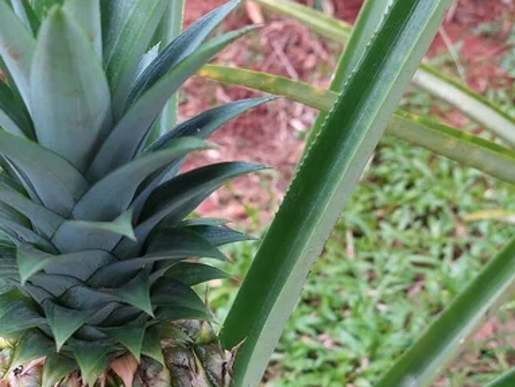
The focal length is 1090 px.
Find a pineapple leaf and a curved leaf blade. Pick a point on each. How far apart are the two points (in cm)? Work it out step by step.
Pineapple leaf: at (153, 8), depth ≈ 46.3 cm
Curved leaf blade: at (68, 91), depth ≈ 44.9 cm
Offset across the image ≈ 5.1 cm
Depth offset = 46.3 − 44.9 = 1.4 cm
Distance = √(offset across the image² + depth offset²) = √(5.1² + 1.4²) = 5.3 cm
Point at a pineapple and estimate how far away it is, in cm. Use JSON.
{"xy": [89, 244], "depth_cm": 49.5}
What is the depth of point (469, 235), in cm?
99.0
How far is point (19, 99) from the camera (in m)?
0.488
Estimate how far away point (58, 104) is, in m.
0.457
